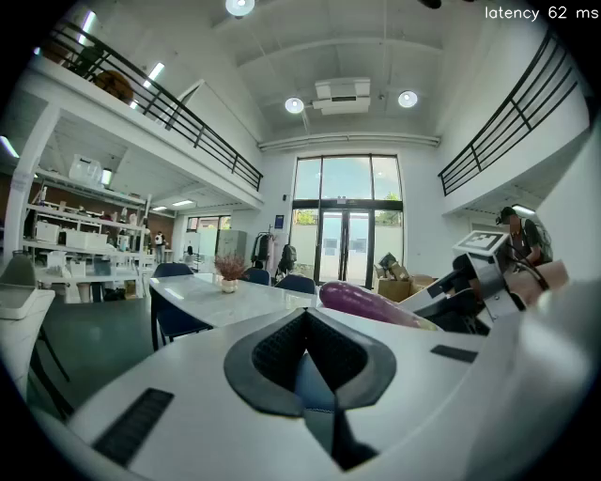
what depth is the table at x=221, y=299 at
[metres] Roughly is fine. 0.7m
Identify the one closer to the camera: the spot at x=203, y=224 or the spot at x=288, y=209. the spot at x=288, y=209
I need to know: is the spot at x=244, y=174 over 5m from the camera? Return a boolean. false
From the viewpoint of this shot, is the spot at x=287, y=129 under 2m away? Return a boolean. false
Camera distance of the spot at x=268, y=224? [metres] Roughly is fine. 4.6m
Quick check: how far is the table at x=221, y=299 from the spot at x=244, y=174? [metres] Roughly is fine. 4.4m
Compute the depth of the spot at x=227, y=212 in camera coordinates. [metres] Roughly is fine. 5.2m
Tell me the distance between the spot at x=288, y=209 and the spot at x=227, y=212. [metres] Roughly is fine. 2.6m
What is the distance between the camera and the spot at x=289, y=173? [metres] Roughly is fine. 4.6m
